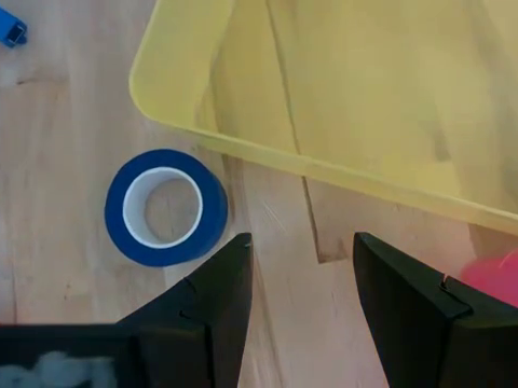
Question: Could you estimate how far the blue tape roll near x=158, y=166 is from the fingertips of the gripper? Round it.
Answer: The blue tape roll near x=158, y=166 is 11 cm away.

